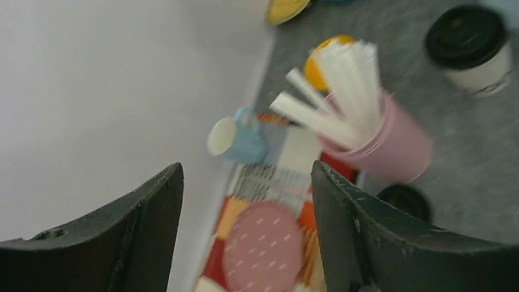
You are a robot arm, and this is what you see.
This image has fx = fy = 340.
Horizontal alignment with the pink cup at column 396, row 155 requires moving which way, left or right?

right

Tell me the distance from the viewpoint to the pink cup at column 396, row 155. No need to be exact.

0.44 metres

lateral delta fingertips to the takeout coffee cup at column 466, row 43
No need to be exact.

0.26 metres right

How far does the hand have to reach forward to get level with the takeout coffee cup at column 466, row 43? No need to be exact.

0.25 metres

